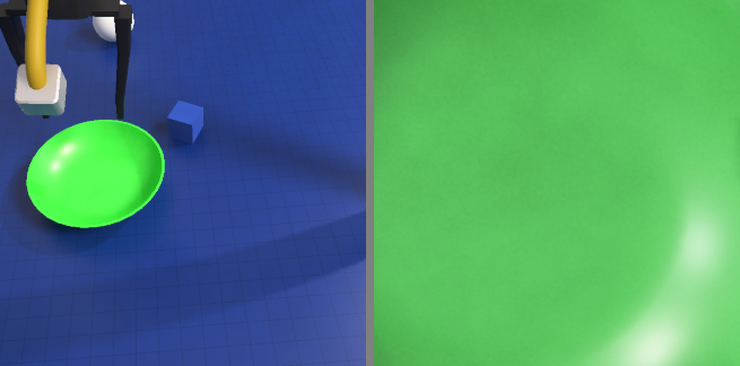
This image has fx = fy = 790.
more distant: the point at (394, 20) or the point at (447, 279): point at (447, 279)
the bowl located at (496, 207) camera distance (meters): 0.228
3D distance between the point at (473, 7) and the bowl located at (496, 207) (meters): 0.058
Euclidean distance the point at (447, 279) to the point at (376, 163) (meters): 0.041
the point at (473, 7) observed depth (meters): 0.203
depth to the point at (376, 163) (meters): 0.221
